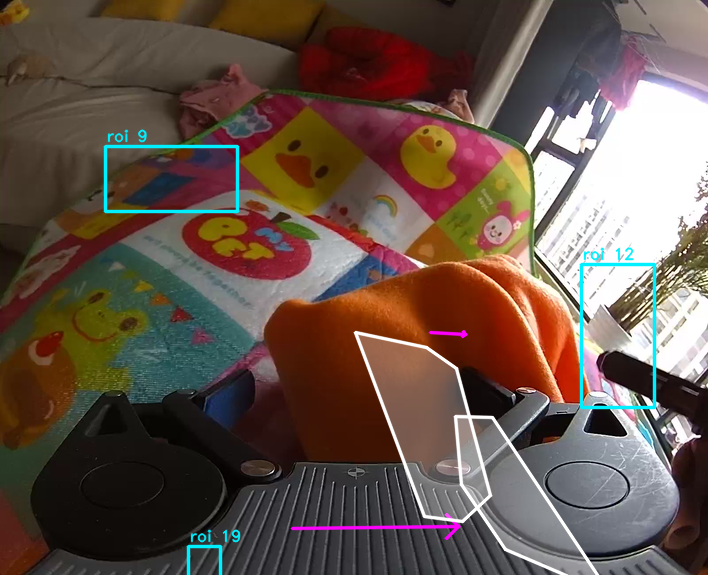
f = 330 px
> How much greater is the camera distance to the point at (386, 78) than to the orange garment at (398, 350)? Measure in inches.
28.2
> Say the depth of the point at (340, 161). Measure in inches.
24.9
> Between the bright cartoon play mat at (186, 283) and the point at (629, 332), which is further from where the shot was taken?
point at (629, 332)
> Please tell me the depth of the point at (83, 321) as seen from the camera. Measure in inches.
6.7
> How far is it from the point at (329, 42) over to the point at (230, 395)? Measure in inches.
47.7
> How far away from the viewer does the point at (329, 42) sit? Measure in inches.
35.9
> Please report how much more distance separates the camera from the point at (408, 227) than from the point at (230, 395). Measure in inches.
20.9
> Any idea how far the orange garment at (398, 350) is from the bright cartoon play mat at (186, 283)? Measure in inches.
7.0
